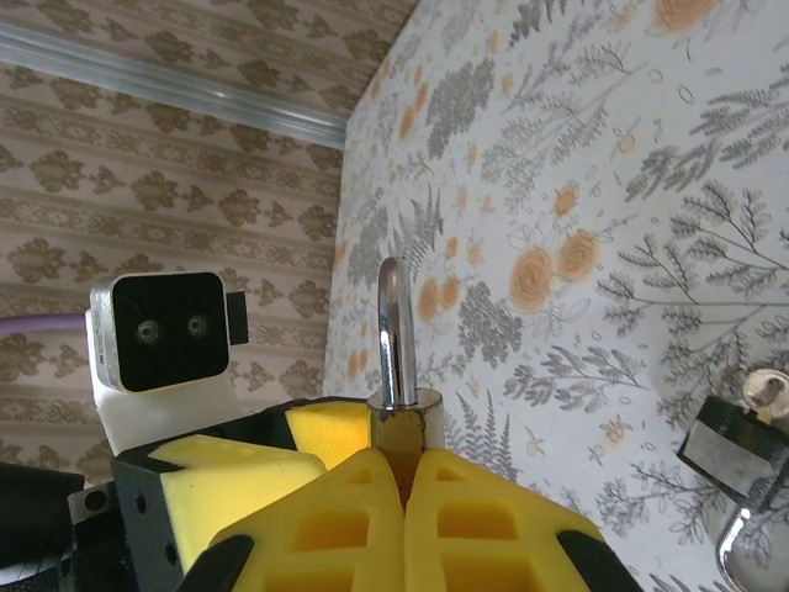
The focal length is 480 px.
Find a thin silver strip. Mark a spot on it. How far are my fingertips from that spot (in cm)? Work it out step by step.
Where the fingertips would meet: pixel (404, 479), depth ≈ 9.3 cm
Thin silver strip: pixel (33, 49), depth ≈ 72.8 cm
Ahead = object depth - fingertip depth = 72.8 - 9.3 = 63.5 cm
Right of the fingertips ≈ -55.8 cm
Down from the fingertips ≈ -41.1 cm
Distance = √(ahead² + right² + down²) = √(63.5² + (-55.8)² + (-41.1)²) = 94.0 cm
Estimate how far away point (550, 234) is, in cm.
29.8
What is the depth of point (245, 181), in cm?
84.3
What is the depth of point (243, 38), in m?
0.712
